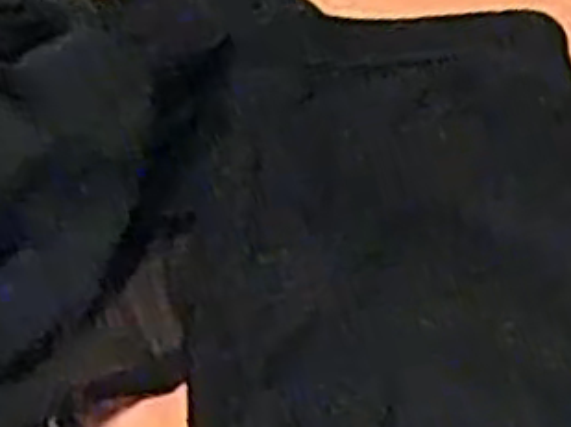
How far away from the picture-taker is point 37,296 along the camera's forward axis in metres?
0.572

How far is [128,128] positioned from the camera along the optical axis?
2.000 feet

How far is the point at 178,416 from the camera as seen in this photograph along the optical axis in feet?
1.799

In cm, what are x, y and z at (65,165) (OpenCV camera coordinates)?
(-10.2, -2.3, 59.5)

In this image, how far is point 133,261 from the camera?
0.588m

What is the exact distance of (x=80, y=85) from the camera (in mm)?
608

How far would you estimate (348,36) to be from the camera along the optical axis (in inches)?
25.57

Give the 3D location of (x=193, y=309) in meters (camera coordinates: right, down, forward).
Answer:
(-0.041, 0.043, 0.575)

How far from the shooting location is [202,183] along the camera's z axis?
603mm

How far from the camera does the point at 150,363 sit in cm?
56.7

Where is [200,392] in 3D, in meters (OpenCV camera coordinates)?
(-0.036, 0.078, 0.556)

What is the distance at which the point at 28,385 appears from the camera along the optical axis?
0.552m
